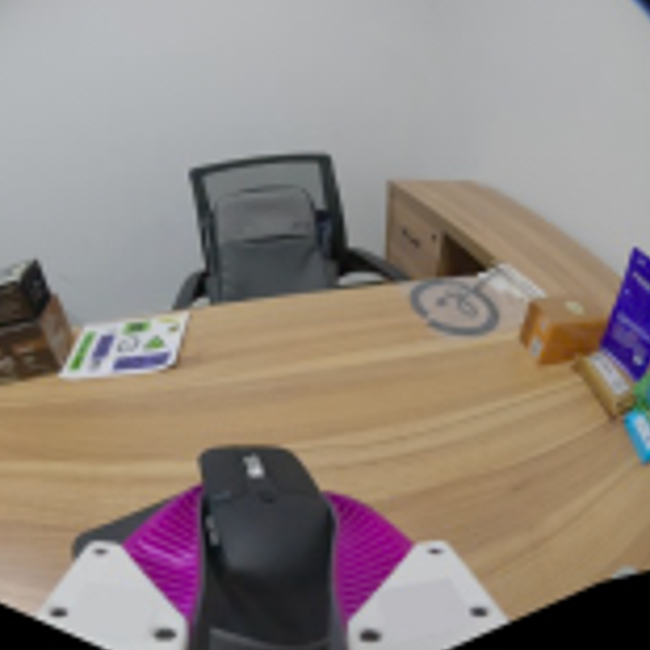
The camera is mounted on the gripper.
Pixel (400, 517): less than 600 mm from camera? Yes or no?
yes
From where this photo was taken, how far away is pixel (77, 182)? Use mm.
1300 mm
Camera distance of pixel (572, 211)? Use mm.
957 mm
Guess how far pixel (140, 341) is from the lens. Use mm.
525 mm
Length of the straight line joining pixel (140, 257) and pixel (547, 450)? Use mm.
1755 mm
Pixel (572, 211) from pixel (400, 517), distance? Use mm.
1146 mm
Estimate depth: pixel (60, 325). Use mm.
480 mm
